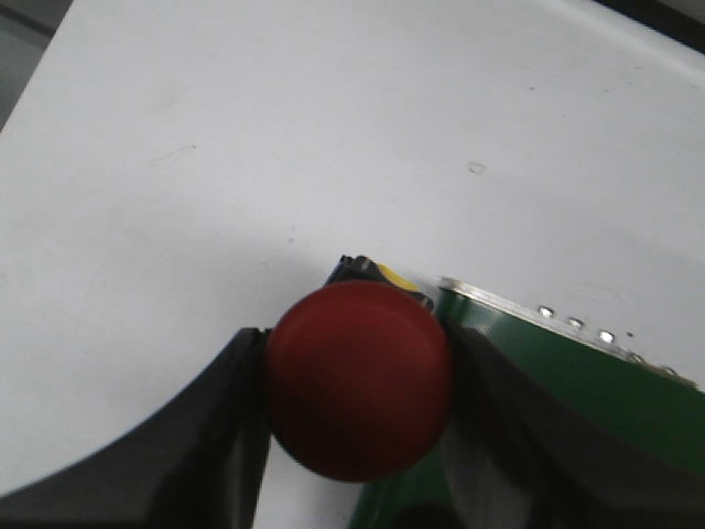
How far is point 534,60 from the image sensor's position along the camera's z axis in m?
0.31

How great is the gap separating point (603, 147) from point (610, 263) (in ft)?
0.22

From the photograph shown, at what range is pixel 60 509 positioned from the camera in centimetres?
5.8

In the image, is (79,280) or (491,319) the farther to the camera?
(79,280)

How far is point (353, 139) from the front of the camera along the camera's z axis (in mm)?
297

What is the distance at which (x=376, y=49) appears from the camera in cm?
30.3

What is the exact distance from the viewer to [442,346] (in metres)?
0.11

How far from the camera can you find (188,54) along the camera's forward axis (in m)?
0.29

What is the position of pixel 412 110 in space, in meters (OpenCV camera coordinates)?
(0.033, -0.072, 0.302)

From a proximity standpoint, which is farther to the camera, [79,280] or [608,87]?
[608,87]

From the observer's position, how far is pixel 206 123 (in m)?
0.29

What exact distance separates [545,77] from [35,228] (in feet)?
0.94

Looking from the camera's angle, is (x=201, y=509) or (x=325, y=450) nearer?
(x=201, y=509)

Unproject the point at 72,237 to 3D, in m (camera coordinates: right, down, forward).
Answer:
(-0.144, -0.001, 0.278)

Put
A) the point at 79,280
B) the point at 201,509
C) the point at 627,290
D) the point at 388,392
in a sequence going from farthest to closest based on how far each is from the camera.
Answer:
the point at 627,290 → the point at 79,280 → the point at 388,392 → the point at 201,509

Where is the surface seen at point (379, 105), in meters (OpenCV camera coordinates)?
(0.015, -0.075, 0.300)

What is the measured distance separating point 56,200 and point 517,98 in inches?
9.98

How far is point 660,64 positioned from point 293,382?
313 mm

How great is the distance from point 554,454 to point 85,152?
28.0cm

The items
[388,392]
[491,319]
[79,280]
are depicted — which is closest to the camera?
[388,392]

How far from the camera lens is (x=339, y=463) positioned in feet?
0.34

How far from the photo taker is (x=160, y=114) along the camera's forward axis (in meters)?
0.29

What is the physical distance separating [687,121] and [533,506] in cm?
31.3
